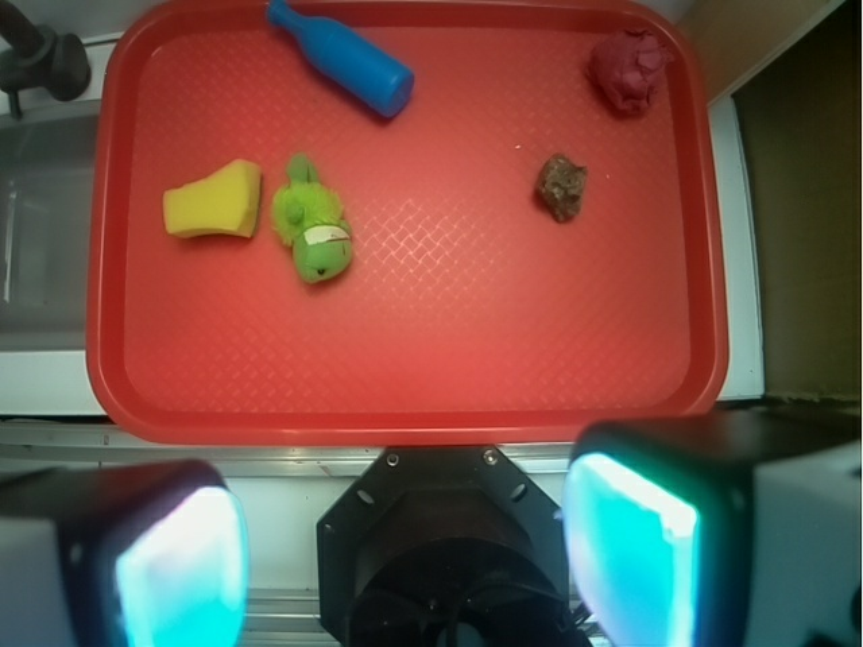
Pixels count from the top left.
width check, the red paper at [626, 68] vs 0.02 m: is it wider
Yes.
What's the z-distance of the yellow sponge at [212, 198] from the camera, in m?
0.278 m.
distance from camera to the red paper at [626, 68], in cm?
26.9 cm.
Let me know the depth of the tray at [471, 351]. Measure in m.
0.291 m.
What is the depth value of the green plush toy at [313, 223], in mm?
262 mm.
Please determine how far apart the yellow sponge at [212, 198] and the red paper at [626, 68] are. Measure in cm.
27.5 cm.
